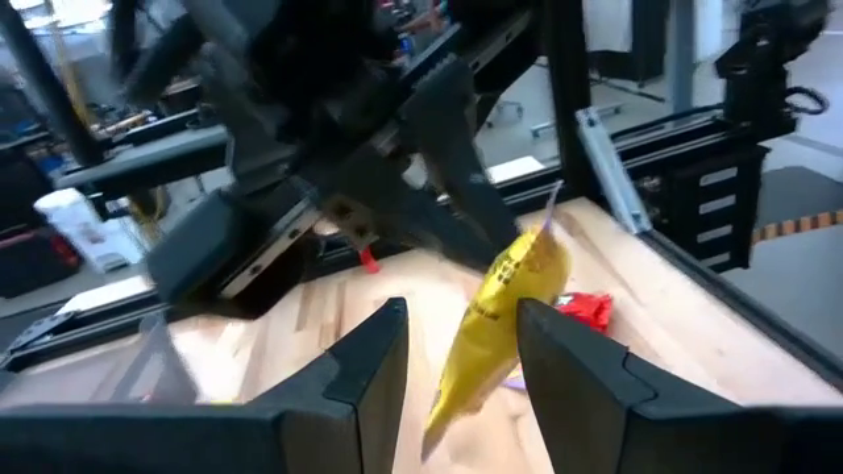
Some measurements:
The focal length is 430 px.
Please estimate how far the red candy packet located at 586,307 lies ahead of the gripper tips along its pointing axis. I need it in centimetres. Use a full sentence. The axial distance from the jaws to the red candy packet located at 586,307 is 20.0 centimetres.
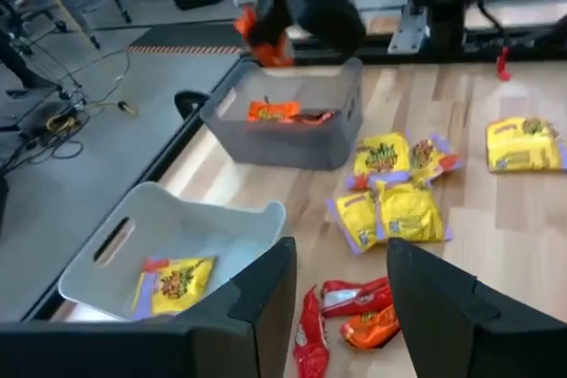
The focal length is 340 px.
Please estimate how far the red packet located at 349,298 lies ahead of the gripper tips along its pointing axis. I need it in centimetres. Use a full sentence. The axial distance from the jaws to the red packet located at 349,298 is 15.6 centimetres.
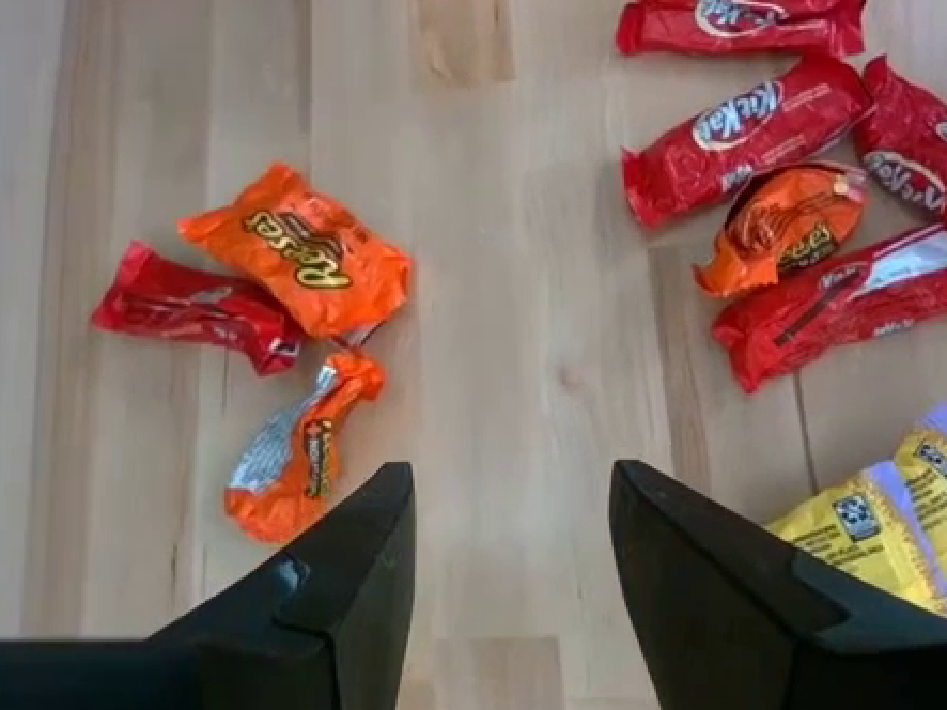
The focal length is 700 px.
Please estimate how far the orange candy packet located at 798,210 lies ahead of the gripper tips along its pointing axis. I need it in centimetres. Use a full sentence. The axial distance from the jaws to the orange candy packet located at 798,210 is 14.4 centimetres.
